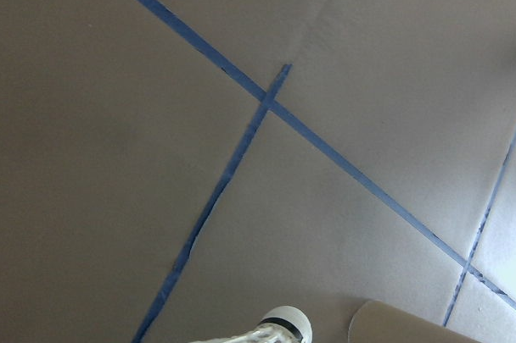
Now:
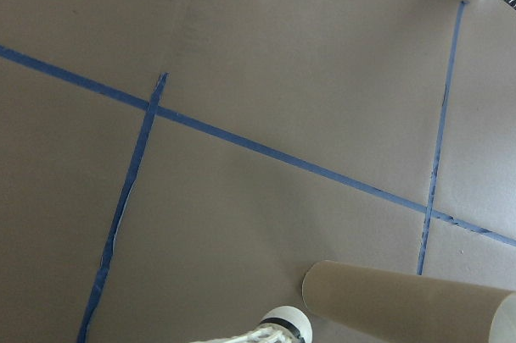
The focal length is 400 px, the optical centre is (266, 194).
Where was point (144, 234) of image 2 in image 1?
[225, 241]
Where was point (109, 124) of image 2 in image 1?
[221, 108]
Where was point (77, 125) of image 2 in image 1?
[189, 100]
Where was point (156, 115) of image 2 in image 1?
[269, 110]
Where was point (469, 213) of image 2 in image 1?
[494, 274]
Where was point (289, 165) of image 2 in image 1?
[371, 194]
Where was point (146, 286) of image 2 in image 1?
[212, 300]
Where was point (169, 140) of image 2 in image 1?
[274, 141]
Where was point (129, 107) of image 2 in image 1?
[245, 93]
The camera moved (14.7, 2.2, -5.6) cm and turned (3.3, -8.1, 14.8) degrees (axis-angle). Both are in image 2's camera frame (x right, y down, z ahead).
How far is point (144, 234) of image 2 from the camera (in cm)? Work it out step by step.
Same point in image 1: (225, 241)
Lens distortion: small
Without the rotation = (225, 241) rotated by (-3.3, 8.1, -14.8) degrees = (297, 266)
Parallax in x = 297 - 144 = 153 px
Pixels from centre = 297 - 266 = 31 px
Depth = (focal length * move right - pixels from centre * move ahead) / parallax = (400 * 14.7 - 31 * (-5.6)) / 153 = (5880 - (-173.6)) / 153 = 6053.6 / 153 = 39.6 cm
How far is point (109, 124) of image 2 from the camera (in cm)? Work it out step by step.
Same point in image 1: (221, 108)
Lens distortion: small
Without the rotation = (221, 108) rotated by (-3.3, 8.1, -14.8) degrees = (260, 139)
Parallax in x = 260 - 109 = 151 px
Pixels from centre = 260 - 266 = -6 px
Depth = (focal length * move right - pixels from centre * move ahead) / parallax = (400 * 14.7 - (-6) * (-5.6)) / 151 = (5880 - 33.6) / 151 = 5846.4 / 151 = 38.7 cm
